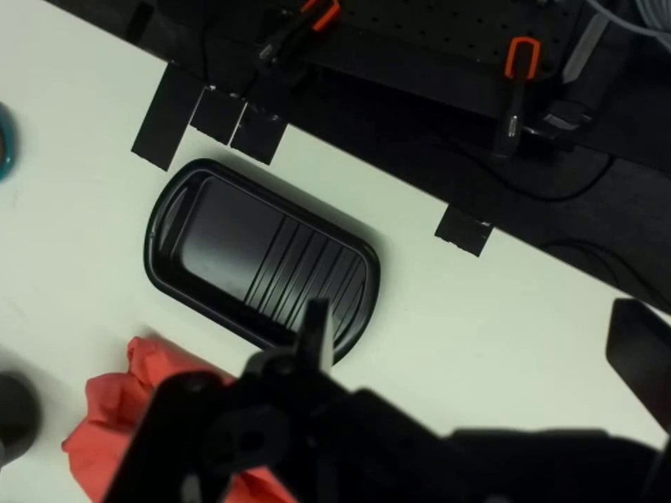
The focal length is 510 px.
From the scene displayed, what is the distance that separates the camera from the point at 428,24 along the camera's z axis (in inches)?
20.03

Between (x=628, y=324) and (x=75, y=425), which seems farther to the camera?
(x=75, y=425)

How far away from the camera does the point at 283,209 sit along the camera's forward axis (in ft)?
1.725

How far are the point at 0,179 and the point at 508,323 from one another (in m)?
0.604

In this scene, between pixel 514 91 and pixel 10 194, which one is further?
pixel 10 194

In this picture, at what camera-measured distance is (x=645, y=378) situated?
133mm

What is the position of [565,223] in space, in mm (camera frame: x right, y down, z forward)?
(556, -68, 1207)

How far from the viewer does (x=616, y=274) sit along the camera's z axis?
1189 millimetres

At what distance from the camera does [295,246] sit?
554 millimetres

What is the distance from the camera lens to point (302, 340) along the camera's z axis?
13.1 centimetres

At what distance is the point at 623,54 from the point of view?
44.7 centimetres

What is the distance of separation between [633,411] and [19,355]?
27.51 inches

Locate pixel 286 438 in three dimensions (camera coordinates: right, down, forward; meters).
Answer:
(-0.011, 0.042, 0.116)

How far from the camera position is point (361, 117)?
1.304 meters

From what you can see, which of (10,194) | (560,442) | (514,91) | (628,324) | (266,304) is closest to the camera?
(560,442)

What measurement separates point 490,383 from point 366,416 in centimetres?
46.5

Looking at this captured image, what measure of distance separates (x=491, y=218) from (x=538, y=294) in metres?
0.787

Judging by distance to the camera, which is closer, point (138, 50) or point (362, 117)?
point (138, 50)

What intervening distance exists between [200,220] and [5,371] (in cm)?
32.6

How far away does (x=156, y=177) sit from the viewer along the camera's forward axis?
58.8 cm

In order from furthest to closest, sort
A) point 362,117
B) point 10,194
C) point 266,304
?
point 362,117 → point 10,194 → point 266,304

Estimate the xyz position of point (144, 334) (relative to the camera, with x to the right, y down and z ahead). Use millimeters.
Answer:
(-221, 96, 610)

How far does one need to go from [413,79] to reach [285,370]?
0.473m
